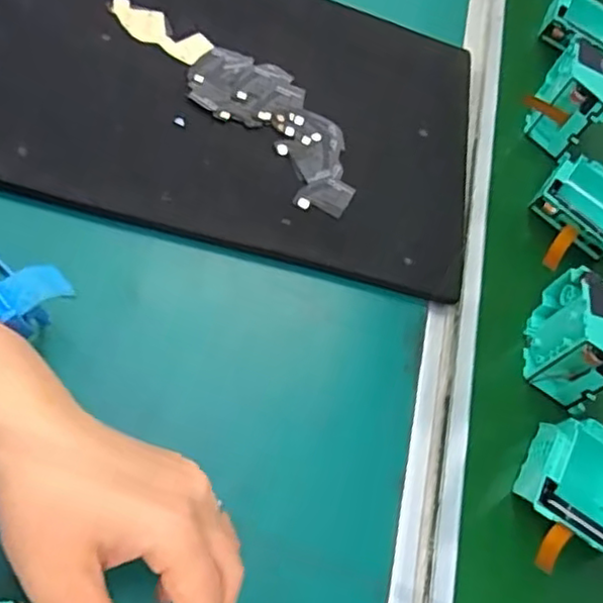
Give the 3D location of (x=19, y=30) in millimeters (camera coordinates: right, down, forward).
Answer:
(-178, -175, 451)

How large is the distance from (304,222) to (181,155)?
0.292 ft

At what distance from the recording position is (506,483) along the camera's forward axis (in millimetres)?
414

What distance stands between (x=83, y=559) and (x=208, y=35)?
0.36 m

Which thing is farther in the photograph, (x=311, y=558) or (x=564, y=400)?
(x=564, y=400)

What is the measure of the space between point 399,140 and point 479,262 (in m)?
0.11

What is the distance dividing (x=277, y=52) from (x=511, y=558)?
0.38 meters

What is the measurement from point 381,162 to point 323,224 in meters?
0.08

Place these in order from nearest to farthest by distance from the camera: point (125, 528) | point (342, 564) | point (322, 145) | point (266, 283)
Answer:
point (125, 528)
point (342, 564)
point (266, 283)
point (322, 145)

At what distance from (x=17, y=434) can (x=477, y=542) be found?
27.9 cm

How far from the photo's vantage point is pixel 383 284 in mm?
425

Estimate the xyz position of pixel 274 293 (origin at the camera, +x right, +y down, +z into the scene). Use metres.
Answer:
(-0.015, -0.005, 0.417)

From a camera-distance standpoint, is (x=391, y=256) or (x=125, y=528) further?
(x=391, y=256)

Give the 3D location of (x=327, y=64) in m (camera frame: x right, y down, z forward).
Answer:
(0.022, -0.178, 0.490)

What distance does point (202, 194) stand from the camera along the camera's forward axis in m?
0.42

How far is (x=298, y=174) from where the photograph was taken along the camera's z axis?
44.6 centimetres

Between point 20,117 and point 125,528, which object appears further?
point 20,117

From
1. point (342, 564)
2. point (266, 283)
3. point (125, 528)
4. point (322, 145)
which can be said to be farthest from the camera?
point (322, 145)

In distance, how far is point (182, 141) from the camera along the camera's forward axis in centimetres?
43.9

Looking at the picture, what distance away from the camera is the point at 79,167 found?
0.41 metres

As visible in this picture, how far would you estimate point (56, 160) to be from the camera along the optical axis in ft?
1.35

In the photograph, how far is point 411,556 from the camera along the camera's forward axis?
36.4 cm

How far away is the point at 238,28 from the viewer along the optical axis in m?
0.49
